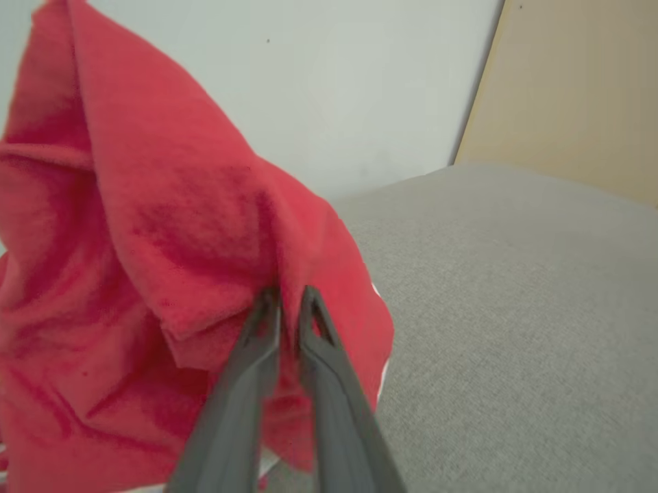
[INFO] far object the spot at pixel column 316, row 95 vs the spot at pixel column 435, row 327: The spot at pixel column 316, row 95
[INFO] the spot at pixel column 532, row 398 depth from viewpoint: 7.8 inches
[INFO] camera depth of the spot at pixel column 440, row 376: 8.0 inches
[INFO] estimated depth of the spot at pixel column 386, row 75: 30.9 inches
